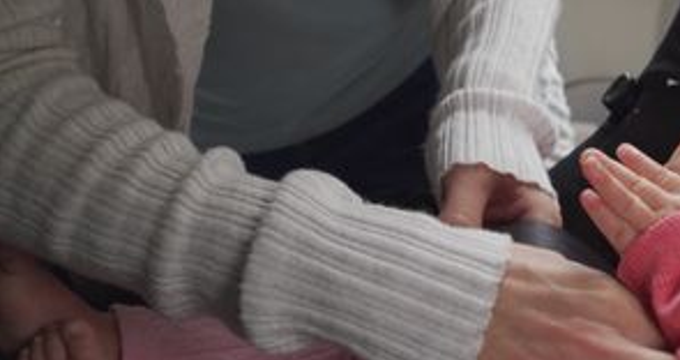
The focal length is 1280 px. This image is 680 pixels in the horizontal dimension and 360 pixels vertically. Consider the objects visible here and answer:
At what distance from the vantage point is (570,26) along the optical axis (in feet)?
6.49

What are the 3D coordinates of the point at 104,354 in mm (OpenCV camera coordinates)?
(-176, 131, 1001)

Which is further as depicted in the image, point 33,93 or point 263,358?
point 263,358

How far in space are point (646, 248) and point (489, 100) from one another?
0.62 feet

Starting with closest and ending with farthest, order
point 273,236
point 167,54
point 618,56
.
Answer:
point 273,236
point 167,54
point 618,56

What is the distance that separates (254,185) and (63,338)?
0.27 m

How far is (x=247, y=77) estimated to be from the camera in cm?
108

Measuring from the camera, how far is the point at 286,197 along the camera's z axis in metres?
0.77

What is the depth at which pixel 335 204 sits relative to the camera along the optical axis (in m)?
0.78

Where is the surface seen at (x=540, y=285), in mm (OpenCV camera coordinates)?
(122, 64, 773)

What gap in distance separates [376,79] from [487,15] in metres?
0.17

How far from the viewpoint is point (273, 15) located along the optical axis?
3.37 feet

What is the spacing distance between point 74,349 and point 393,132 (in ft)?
1.16

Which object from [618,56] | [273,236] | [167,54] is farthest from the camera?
[618,56]

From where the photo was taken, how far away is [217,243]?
0.77 meters

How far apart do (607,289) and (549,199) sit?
15 cm

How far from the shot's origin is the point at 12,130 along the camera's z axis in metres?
0.79

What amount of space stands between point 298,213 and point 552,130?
33cm

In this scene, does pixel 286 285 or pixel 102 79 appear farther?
pixel 102 79

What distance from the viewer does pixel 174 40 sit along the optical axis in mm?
892

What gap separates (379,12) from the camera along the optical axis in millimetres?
1101

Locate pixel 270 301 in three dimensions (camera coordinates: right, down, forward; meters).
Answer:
(-0.04, 0.07, 0.76)

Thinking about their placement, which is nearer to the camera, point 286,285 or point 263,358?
point 286,285
